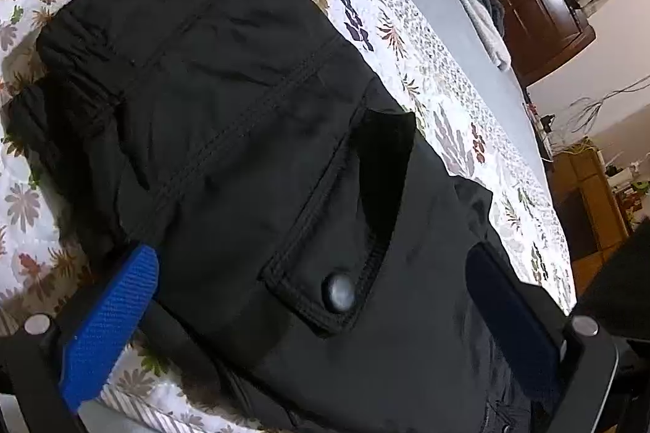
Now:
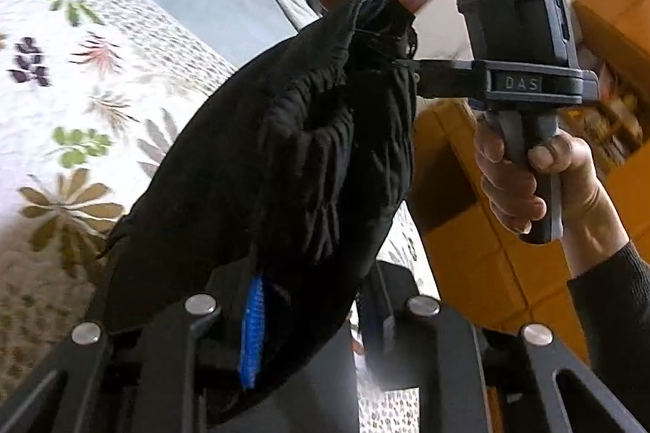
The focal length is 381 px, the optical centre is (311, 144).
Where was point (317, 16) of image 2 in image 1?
[503, 43]
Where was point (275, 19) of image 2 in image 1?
[475, 39]
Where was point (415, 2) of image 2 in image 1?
[574, 42]
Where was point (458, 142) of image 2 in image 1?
[588, 188]
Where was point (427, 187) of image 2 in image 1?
hidden
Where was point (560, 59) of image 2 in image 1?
moved
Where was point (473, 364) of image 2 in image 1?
on the gripper
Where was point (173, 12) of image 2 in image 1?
[421, 10]
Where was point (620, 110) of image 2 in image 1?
out of view
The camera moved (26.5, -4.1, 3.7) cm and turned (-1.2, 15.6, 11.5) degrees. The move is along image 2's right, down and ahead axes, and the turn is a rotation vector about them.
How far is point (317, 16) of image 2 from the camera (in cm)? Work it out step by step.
In image 1: (503, 43)
Lens distortion: too large to triangulate
Depth by eye: about 148.7 cm
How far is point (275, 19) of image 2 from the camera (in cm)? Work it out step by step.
In image 1: (475, 39)
Lens distortion: too large to triangulate
Depth by eye: about 127.1 cm
